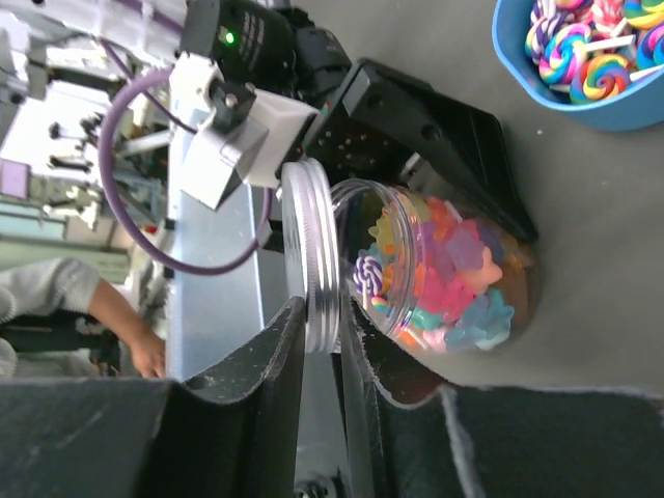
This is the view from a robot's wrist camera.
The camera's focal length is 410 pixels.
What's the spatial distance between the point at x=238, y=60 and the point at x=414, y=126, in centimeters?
11.7 centimeters
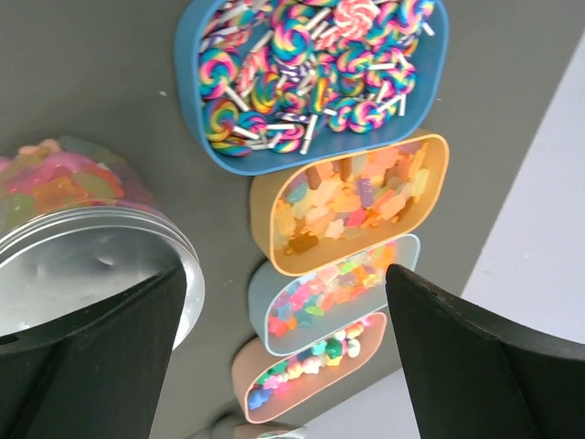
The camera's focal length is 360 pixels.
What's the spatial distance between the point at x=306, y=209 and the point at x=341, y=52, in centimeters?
12.3 centimeters
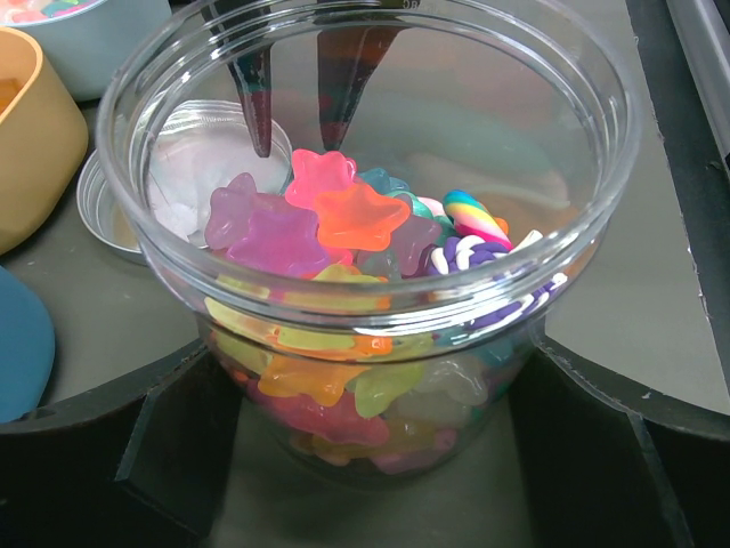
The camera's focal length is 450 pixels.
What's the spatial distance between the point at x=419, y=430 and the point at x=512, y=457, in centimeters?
4.8 centimeters
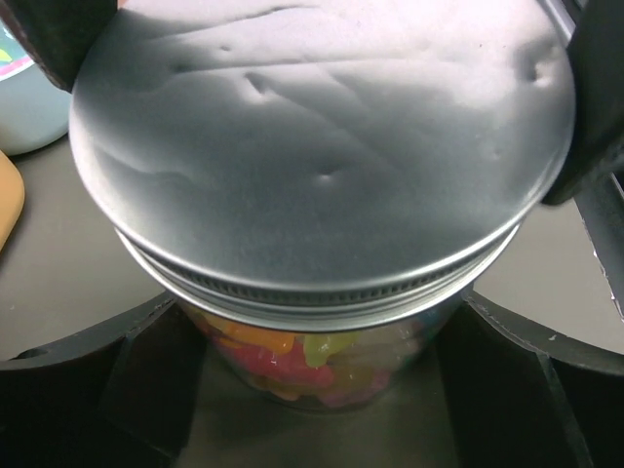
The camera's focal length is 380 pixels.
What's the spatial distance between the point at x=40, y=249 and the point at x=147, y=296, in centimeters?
5.9 centimeters
